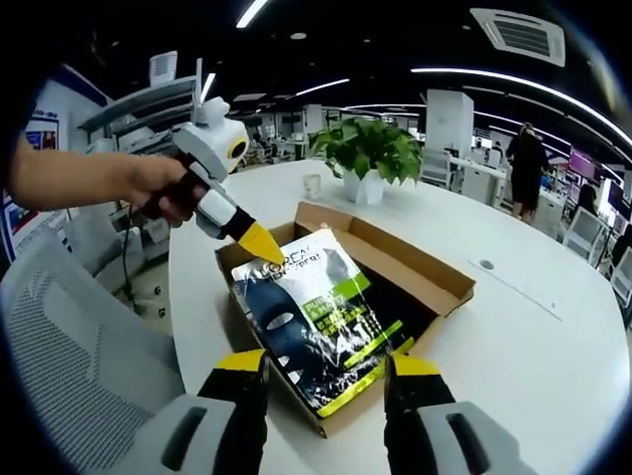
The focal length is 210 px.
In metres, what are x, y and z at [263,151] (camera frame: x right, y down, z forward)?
(-1.504, -2.472, 5.570)

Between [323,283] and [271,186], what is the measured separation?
0.90 m

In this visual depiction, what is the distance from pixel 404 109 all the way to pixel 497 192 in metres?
4.36

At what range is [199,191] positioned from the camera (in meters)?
0.17

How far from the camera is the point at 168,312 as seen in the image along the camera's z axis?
4.086 feet

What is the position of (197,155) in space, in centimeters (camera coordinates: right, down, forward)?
(-11.5, -8.1, 17.1)

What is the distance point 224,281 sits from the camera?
384mm

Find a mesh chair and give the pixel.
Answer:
(71, 347)

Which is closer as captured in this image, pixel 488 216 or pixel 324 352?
pixel 324 352

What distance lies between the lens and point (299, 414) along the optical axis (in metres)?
0.17

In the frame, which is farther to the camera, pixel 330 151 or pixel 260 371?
pixel 330 151

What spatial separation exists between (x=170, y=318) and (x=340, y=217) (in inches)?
58.31

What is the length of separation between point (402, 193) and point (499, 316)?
2.245 ft

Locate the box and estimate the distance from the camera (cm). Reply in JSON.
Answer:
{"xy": [427, 272], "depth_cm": 33.3}

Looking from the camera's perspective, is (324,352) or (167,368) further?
(167,368)

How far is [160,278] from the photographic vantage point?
5.308 ft

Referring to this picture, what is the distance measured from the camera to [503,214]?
67.5 cm

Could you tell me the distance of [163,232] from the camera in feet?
6.39

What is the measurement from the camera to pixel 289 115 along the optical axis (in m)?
6.23
